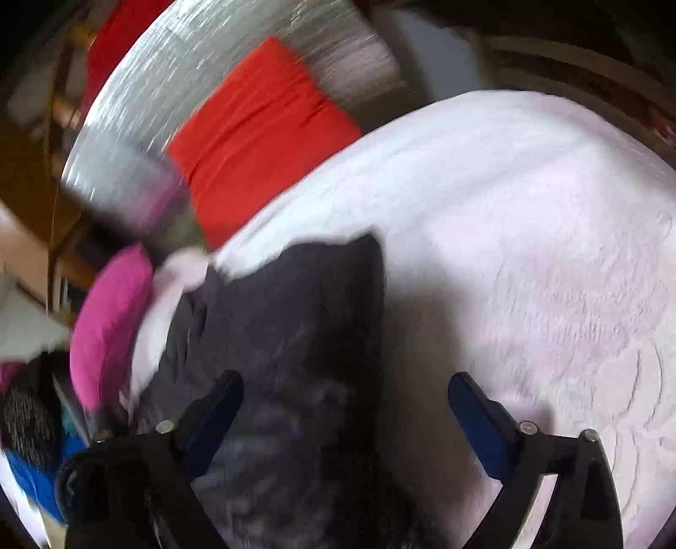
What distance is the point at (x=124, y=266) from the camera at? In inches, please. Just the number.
15.5
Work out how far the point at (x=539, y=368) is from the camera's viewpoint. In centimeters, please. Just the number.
10.4
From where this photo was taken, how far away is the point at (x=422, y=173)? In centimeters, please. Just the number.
23.4
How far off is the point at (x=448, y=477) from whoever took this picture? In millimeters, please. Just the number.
104
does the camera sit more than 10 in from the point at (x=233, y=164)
yes
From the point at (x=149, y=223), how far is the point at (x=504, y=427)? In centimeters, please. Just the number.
103.2
